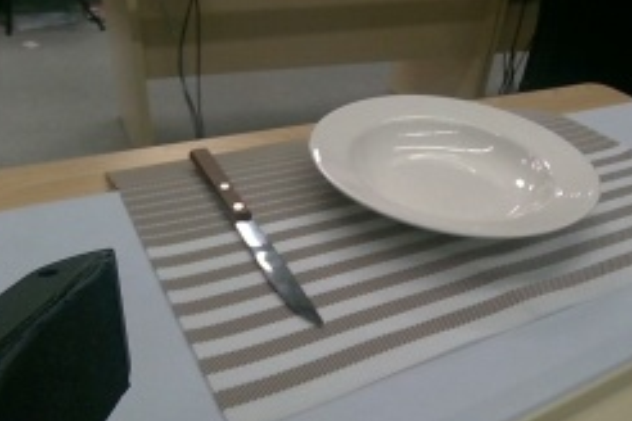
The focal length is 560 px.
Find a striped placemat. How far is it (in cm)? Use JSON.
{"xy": [414, 291], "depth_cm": 33.9}
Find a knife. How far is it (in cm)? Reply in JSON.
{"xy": [268, 257], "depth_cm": 34.8}
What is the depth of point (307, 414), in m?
0.261
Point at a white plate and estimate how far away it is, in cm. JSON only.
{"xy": [448, 163], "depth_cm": 46.0}
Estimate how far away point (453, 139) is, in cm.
47.4
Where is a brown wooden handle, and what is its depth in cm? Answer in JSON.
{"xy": [204, 160], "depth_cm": 43.0}
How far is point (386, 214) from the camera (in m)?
0.344
